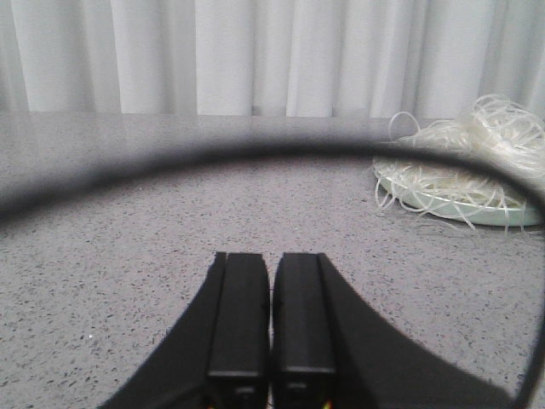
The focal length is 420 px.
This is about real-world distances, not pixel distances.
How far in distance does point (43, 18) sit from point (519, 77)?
779mm

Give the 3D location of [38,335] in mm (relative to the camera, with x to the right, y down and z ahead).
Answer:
(-125, 80, 225)

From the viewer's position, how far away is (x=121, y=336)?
22.4 cm

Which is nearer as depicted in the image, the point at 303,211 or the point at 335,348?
the point at 335,348

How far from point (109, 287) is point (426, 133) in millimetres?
312

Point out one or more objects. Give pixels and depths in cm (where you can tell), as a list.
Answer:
- dark blurred cable (212, 154)
- plate (502, 212): 32.8 cm
- vermicelli (477, 149): 34.8 cm

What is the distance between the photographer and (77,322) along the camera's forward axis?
0.234 m

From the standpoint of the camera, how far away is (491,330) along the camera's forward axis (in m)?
0.232

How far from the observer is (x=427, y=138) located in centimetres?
40.1

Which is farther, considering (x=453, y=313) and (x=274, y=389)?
(x=453, y=313)

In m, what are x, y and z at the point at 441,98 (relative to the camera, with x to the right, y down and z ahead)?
(0.287, -0.149, 0.717)

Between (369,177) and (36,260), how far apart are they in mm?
315

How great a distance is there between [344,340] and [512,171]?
0.304m

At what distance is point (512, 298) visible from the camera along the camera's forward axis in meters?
0.259

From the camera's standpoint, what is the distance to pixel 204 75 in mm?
686

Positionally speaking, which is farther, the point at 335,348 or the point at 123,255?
the point at 123,255

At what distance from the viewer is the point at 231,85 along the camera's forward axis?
69.4 centimetres

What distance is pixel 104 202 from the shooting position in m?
0.383
